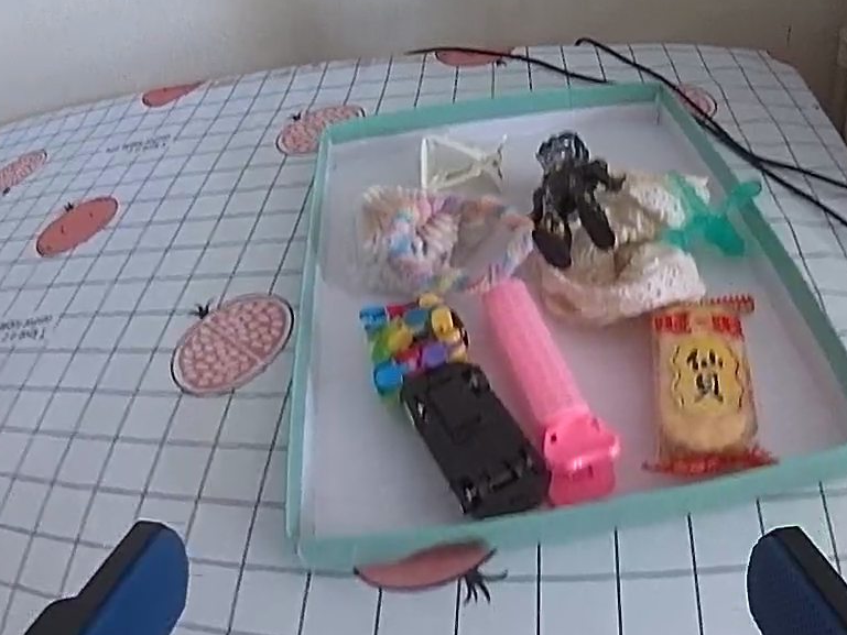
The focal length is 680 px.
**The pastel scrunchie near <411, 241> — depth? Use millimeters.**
It's about 327 millimeters away.

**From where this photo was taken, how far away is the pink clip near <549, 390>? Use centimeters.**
It's roughly 26.3 centimeters from the lens.

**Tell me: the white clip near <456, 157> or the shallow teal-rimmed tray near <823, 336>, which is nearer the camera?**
That would be the shallow teal-rimmed tray.

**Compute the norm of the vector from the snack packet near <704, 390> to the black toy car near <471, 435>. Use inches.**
Straight line: 3.7 inches.

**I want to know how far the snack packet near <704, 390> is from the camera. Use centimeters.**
Approximately 25.4 centimeters.

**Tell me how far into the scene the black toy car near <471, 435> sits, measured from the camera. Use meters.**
It's roughly 0.256 meters from the lens.

